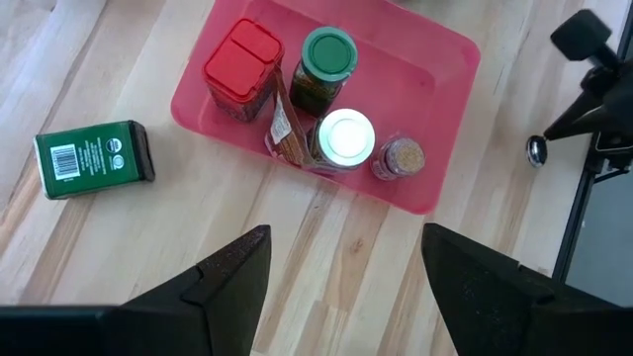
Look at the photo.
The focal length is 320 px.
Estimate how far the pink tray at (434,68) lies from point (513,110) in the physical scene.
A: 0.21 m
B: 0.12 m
B: 0.12 m

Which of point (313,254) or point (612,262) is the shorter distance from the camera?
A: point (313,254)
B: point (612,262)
A: point (313,254)

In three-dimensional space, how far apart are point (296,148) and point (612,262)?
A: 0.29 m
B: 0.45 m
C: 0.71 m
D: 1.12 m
B: 0.45 m

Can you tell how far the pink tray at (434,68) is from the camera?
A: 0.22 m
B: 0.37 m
B: 0.37 m

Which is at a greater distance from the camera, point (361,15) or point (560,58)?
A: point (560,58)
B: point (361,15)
A: point (560,58)

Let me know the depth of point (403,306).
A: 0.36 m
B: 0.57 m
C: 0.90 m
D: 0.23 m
A: 0.36 m

